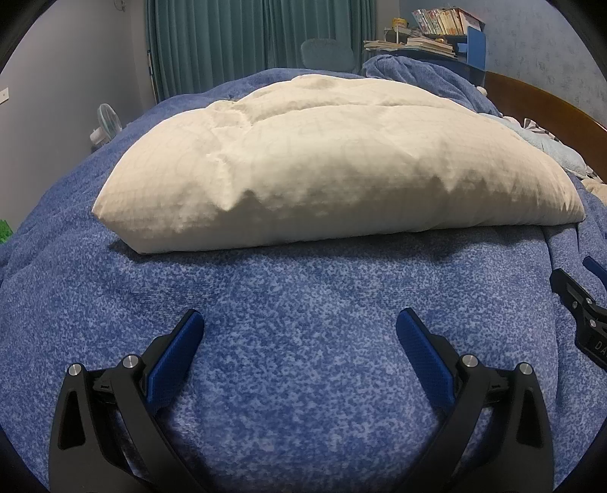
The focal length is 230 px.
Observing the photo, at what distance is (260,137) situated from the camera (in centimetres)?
13.4

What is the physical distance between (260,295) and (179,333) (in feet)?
0.143

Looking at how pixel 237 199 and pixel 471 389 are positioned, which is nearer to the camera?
pixel 471 389

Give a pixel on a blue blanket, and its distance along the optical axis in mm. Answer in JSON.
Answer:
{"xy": [296, 288], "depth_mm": 113}

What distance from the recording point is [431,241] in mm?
139

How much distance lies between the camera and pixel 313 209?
0.369 feet

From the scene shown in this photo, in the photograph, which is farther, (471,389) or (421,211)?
(421,211)

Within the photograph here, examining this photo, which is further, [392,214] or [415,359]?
[392,214]

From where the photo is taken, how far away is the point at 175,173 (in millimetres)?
115

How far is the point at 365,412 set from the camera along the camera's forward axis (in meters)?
0.077

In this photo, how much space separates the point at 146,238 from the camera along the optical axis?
12.0cm

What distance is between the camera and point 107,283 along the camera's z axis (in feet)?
0.368

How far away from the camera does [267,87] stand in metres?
0.234

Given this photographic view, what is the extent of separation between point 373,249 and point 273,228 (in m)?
0.059

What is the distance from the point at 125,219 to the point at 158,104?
1010 mm

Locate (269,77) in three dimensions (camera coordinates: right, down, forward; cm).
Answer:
(-12.4, -65.3, 72.3)

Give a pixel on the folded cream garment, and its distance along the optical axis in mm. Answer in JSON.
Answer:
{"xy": [323, 163], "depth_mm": 109}

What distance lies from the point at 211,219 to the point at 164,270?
0.047m

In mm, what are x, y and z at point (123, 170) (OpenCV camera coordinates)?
(-124, -53, 120)
